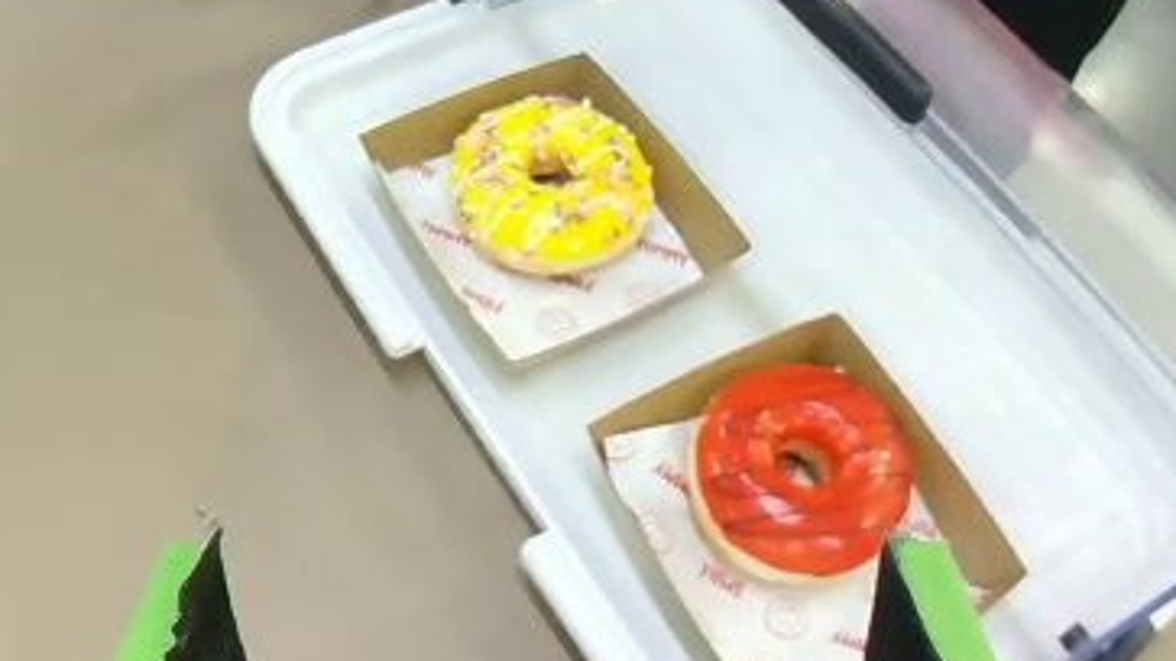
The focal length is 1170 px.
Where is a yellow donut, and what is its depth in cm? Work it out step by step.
Pixel: (545, 176)
Edges: (451, 186), (652, 186)
Apparent span = 652 - 451 = 201 px
Physical span: about 9.2 cm
Depth = focal length * physical span / apparent span = 1170 * 9.2 / 201 = 53.6 cm
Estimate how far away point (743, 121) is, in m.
0.60
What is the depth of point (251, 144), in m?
0.58
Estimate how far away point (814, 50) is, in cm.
63.6
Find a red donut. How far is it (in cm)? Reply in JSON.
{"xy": [798, 484], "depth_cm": 45.6}
